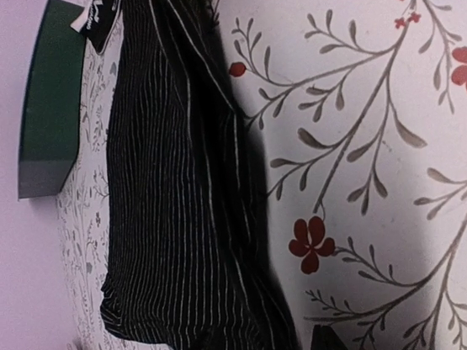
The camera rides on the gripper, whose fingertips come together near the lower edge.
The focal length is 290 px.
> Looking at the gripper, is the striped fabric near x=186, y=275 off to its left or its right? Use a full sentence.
The lateral correction needed for the striped fabric is to the left.
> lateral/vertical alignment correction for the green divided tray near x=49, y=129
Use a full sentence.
Lining up the fingers on the green divided tray means moving them 27.5 centimeters to the left and 3.8 centimeters up.
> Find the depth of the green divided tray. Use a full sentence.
From the lens, the green divided tray is about 28.4 centimeters away.
